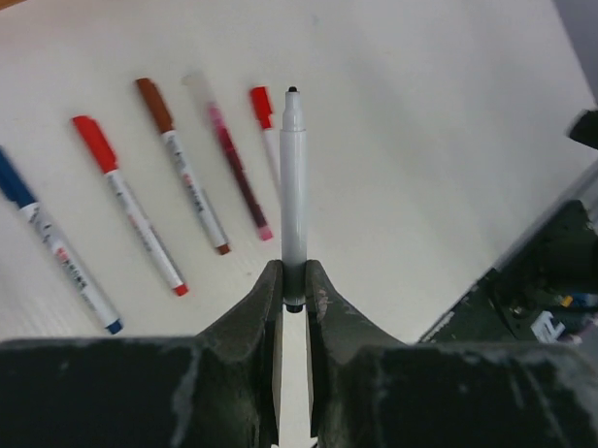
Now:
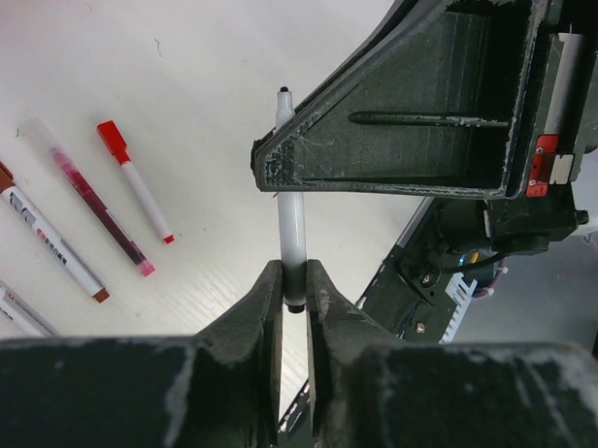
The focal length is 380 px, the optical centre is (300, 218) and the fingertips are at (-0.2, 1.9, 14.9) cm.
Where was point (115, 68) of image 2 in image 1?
[275, 38]
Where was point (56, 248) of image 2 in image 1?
[197, 195]
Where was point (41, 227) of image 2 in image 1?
[188, 173]
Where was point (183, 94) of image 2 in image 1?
[330, 75]
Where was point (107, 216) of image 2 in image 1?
[242, 176]
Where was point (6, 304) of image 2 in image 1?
[149, 235]
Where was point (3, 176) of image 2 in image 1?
[165, 118]
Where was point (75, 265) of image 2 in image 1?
[209, 215]
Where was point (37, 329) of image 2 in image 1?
[168, 265]
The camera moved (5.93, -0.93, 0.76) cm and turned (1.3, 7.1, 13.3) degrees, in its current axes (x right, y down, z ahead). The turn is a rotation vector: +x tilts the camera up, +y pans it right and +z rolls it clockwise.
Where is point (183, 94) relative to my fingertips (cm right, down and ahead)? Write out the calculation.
Match in image 1: (330, 75)
Lens distortion: small
Without the rotation = (330, 75) rotated by (-1.3, -7.1, -13.3) degrees = (251, 87)
Parallax in x = 251 − 183 = 68 px
Pixels from centre = 251 − 300 = -49 px
Depth = (focal length × move right − pixels from centre × move ahead) / parallax = (380 × 5.93 − (-49) × 0.76) / 68 = (2253.4 − (-37.24)) / 68 = 2290.64 / 68 = 33.7 cm
Right of the camera = (x − centre x) × depth / focal length = (183 − 300) × 33.7 / 380 = -10.4 cm
Down from the camera = (y − centre y) × depth / focal length = (94 − 218) × 33.7 / 380 = -11.0 cm
Offset = (right, down, depth) − fingertips = (-10.4, -11.0, 33.7) − (-0.2, 1.9, 14.9) = (-10.2, -12.9, 18.8) cm
If I closed now, would that point be between the fingertips? no
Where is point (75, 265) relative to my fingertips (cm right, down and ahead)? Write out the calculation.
Match in image 1: (209, 215)
Lens distortion: small
Without the rotation = (209, 215) rotated by (-1.3, -7.1, -13.3) degrees = (161, 251)
Parallax in x = 161 − 75 = 86 px
Pixels from centre = 161 − 300 = -139 px
Depth = (focal length × move right − pixels from centre × move ahead) / parallax = (380 × 5.93 − (-139) × 0.76) / 86 = (2253.4 − (-105.64)) / 86 = 2359.04 / 86 = 27.4 cm
Right of the camera ≈ -16.4 cm
Down from the camera ≈ 3.4 cm
Offset = (right, down, depth) − fingertips = (-16.4, 3.4, 27.4) − (-0.2, 1.9, 14.9) = (-16.2, 1.5, 12.5) cm
If I closed now, would that point be between the fingertips? no
